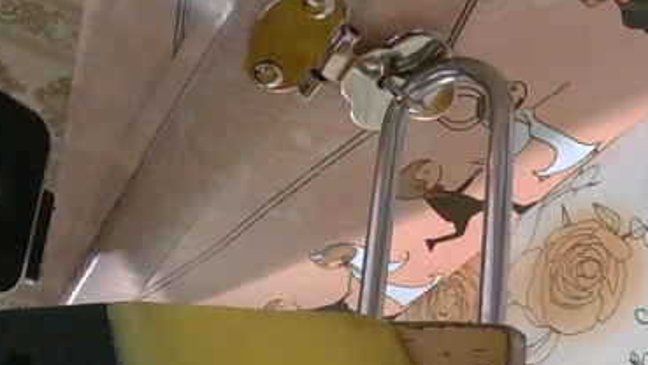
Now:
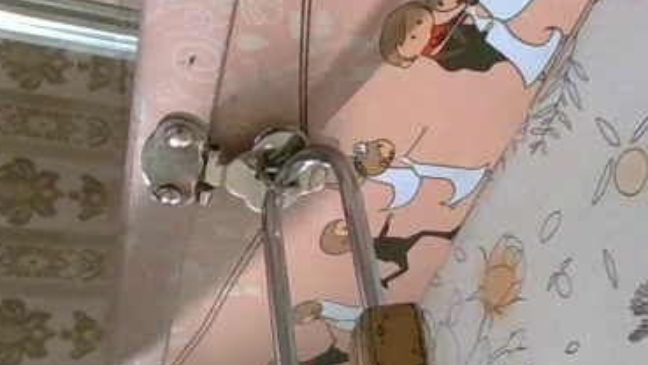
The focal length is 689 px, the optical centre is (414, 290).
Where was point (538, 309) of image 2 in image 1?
[621, 143]
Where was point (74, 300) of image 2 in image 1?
out of view
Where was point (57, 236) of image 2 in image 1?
out of view
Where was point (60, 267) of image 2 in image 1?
out of view
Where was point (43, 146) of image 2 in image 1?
out of view
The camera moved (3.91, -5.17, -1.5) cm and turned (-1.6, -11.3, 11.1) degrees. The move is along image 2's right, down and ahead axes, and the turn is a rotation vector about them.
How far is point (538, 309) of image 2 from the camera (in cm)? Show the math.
In image 1: (621, 143)
Lens distortion: small
With the camera's turn undone = (621, 143) rotated by (1.6, 11.3, -11.1) degrees = (744, 56)
Shift in y = 56 - 309 = -253 px
Pixels from centre = 56 - 290 = -234 px
Depth = (focal length × move down - pixels from centre × move ahead) / shift = (689 × (-5.17) - (-234) × (-1.5)) / (-253) = (-3562.13 - 351) / (-253) = -3913.13 / (-253) = 15.5 cm
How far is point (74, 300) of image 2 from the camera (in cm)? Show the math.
In image 1: out of view, so can't triangulate
Depth ≈ 68.6 cm
